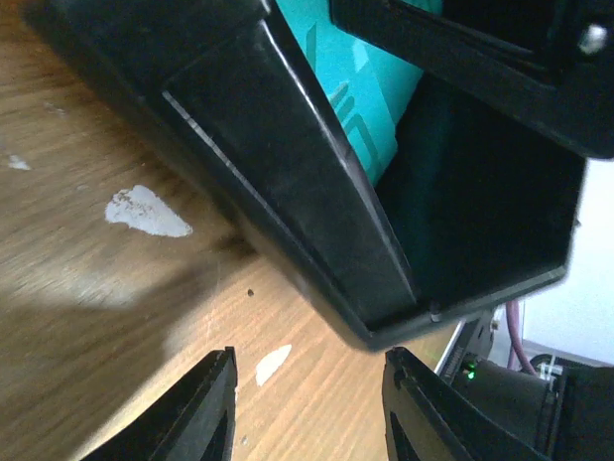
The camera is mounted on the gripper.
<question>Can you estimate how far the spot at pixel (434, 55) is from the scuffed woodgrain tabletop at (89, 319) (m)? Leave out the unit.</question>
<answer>0.103</answer>
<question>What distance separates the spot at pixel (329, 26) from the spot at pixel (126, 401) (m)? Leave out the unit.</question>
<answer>0.112</answer>
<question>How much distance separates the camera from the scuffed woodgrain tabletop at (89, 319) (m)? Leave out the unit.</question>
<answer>0.084</answer>
